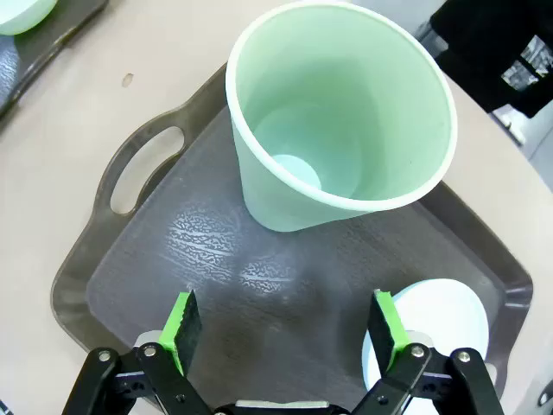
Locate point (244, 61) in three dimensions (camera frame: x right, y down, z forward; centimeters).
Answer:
(-1.4, -5.8, 10.9)

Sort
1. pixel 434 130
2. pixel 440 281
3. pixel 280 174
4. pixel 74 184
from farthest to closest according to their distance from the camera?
1. pixel 74 184
2. pixel 440 281
3. pixel 434 130
4. pixel 280 174

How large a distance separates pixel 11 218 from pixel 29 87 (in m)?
0.14

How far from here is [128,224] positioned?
0.23 metres

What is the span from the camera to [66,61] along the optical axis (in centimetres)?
25.2

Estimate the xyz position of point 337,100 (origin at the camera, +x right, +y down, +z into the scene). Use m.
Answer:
(0.032, -0.064, 0.167)

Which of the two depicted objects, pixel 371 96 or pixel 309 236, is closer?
pixel 371 96

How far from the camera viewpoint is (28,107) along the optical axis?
0.783 ft

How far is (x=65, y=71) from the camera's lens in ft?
0.82

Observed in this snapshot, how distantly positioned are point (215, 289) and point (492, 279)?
0.914ft

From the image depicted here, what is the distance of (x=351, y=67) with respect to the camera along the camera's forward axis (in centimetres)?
13.9

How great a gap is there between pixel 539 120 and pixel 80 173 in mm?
2210

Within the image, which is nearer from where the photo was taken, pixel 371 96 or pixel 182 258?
pixel 371 96

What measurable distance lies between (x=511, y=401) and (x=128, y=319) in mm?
438

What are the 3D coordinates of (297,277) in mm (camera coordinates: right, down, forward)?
(14, 51, 248)

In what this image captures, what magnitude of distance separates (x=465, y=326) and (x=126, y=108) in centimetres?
34.4

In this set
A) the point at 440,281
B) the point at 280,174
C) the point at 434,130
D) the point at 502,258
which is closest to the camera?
the point at 280,174

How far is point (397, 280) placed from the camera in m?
0.26

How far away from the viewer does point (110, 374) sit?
0.08 metres

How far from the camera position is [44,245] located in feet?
0.74

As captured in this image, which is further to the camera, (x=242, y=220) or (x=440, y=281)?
(x=242, y=220)

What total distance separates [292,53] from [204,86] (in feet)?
0.43

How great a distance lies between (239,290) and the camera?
0.786ft
